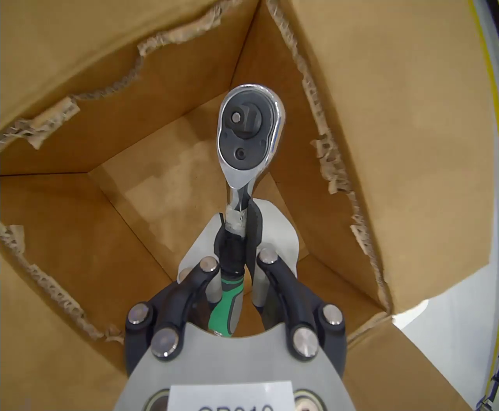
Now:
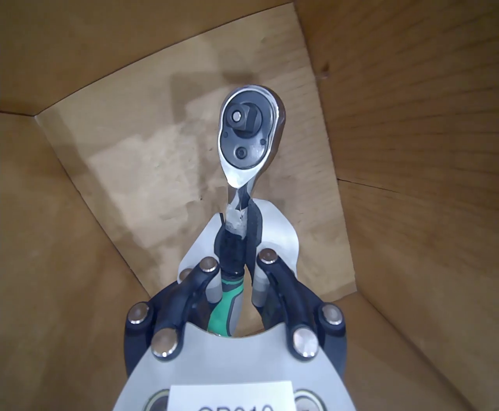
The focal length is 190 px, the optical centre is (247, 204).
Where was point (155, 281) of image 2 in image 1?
[172, 264]
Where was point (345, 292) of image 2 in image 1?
[301, 253]
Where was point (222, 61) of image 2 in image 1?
[195, 125]
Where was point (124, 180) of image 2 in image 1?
[147, 200]
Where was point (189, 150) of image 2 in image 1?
[183, 176]
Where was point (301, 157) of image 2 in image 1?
hidden
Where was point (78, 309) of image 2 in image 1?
[133, 274]
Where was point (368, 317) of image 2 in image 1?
[317, 265]
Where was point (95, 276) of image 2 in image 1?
[137, 259]
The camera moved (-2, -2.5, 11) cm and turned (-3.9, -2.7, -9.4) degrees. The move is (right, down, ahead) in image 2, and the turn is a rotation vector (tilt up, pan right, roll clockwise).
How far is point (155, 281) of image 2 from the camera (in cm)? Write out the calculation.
In image 1: (172, 264)
Lens distortion: small
Without the rotation = (172, 264) rotated by (3.9, 2.7, 9.4) degrees = (176, 237)
Shift in y = 237 - 281 = -44 px
Pixels from centre = 237 - 204 = 33 px
Depth = (focal length * move down - pixels from centre * move ahead) / shift = (190 * (-2.5) - 33 * 11) / (-44) = (-475 - 363) / (-44) = -838 / (-44) = 19.0 cm
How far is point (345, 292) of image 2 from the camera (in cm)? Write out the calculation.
In image 1: (301, 253)
Lens distortion: small
Without the rotation = (301, 253) rotated by (3.9, 2.7, 9.4) degrees = (302, 249)
Shift in x = 302 - 345 = -43 px
Pixels from centre = 302 - 247 = 55 px
Depth = (focal length * move right - pixels from centre * move ahead) / shift = (190 * (-2) - 55 * 11) / (-43) = (-380 - 605) / (-43) = -985 / (-43) = 22.9 cm
